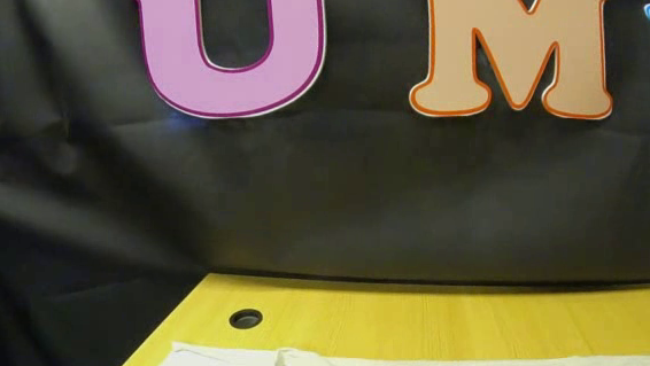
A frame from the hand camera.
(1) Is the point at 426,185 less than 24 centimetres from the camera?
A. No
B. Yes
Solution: A.
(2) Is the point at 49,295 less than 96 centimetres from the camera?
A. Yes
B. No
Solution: A.
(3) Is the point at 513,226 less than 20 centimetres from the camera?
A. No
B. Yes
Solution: A.
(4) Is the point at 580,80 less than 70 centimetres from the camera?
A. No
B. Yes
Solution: B.
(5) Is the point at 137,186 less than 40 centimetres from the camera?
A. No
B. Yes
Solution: A.
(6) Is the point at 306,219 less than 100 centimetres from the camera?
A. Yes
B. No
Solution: A.
